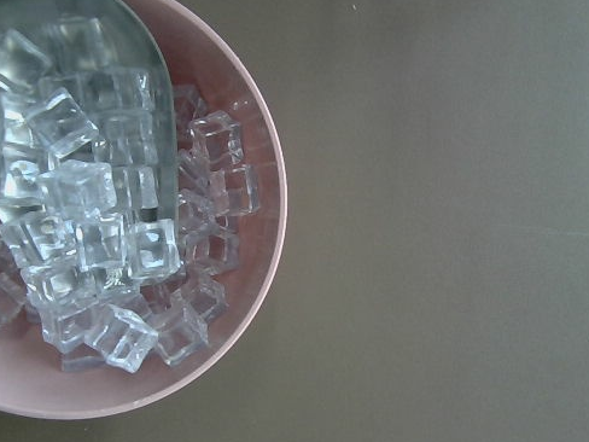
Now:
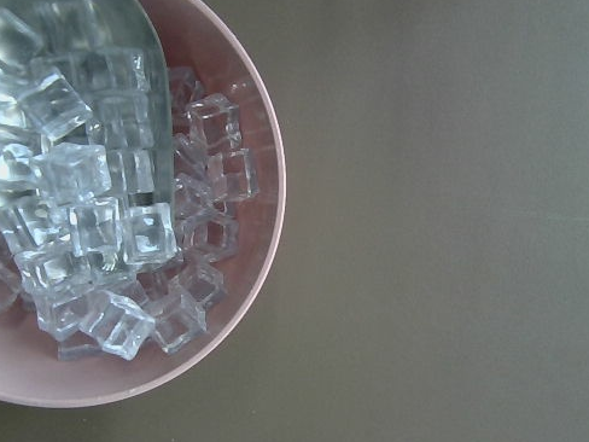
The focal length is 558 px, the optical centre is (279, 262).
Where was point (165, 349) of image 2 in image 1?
[168, 361]
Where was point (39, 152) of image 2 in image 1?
[46, 169]
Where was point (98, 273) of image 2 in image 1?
[102, 287]
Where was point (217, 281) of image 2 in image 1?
[219, 295]
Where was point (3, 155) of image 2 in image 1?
[10, 172]
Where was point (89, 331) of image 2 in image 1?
[94, 344]
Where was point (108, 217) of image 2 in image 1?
[113, 233]
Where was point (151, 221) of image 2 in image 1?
[155, 237]
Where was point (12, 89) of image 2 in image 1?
[20, 108]
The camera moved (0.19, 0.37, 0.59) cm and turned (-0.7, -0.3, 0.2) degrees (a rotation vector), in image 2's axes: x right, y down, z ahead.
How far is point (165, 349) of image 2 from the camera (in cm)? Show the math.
In image 1: (168, 361)
Lens distortion: small
Corrected for the turn = (168, 361) rotated by (0.7, 0.3, -0.2) degrees = (172, 354)
Parallax in x = 172 − 165 = 7 px, too small to triangulate
Estimated depth ≈ 27.0 cm
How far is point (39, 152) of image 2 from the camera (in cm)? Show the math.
In image 1: (46, 169)
Lens distortion: small
Corrected for the turn = (46, 169) rotated by (0.7, 0.3, -0.2) degrees = (49, 163)
Parallax in y = 163 − 152 = 11 px
Pixels from centre = 163 − 262 = -99 px
Depth = (focal length × move down − pixels from centre × move ahead) / parallax = (558 × 0.37 − (-99) × 0.59) / 11 = (206.46 − (-58.41)) / 11 = 264.87 / 11 = 24.1 cm
